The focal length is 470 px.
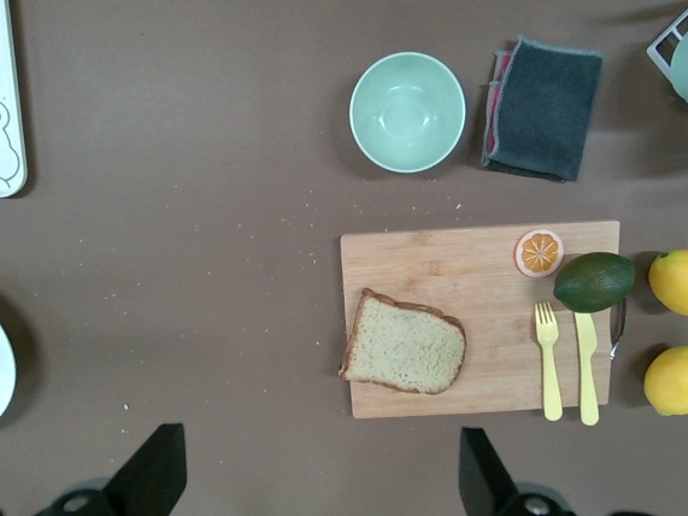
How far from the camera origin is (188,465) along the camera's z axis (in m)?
0.634

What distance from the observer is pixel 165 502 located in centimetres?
13.6

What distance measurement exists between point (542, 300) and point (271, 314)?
334 millimetres

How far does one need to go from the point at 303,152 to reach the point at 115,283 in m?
0.289

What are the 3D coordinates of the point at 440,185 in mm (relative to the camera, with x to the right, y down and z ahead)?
(114, -86, 550)

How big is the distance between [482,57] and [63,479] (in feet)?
2.536

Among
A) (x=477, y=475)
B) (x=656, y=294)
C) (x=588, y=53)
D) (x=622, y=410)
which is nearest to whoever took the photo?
(x=477, y=475)

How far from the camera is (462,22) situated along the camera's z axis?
517 mm

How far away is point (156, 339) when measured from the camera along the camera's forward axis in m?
0.602

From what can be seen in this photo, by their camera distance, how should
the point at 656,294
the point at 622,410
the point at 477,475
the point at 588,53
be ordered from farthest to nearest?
the point at 622,410 → the point at 656,294 → the point at 588,53 → the point at 477,475

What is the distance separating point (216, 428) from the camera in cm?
62.2

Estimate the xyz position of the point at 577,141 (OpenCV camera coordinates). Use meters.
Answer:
(0.263, -0.131, 0.517)

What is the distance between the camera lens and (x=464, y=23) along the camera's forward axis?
51.7cm

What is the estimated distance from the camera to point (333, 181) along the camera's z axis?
55.5 cm

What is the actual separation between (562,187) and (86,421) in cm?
68.2

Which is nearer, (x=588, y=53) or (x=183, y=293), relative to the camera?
(x=588, y=53)

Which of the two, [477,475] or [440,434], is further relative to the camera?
[440,434]

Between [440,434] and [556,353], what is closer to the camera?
[556,353]

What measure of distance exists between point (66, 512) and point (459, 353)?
0.501m

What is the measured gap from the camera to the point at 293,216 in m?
0.565

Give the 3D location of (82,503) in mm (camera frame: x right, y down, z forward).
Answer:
(-60, 56, 106)

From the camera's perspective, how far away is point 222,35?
1.740 feet

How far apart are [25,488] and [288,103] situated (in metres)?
0.638
